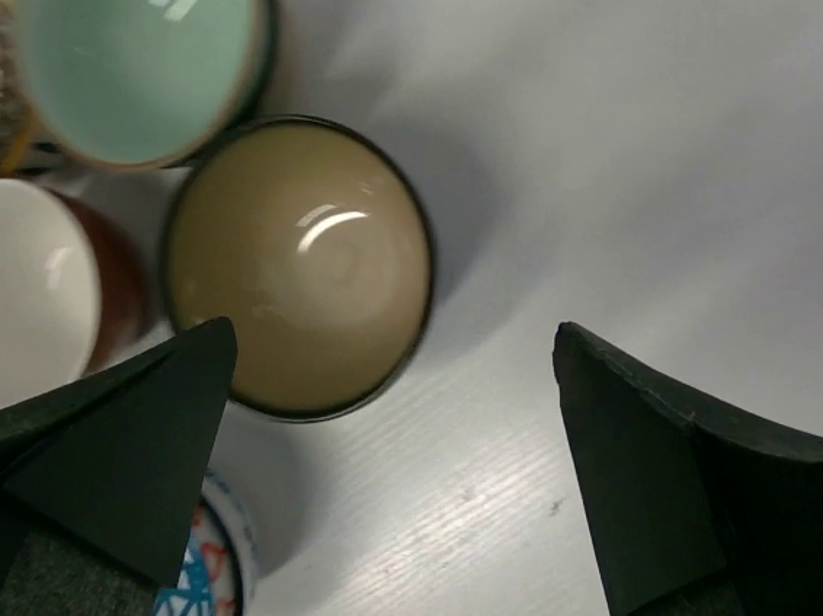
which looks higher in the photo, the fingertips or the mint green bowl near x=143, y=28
the mint green bowl near x=143, y=28
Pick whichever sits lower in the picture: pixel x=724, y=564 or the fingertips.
pixel x=724, y=564
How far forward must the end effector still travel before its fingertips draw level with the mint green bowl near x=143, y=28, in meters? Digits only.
0.167
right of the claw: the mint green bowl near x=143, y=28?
no
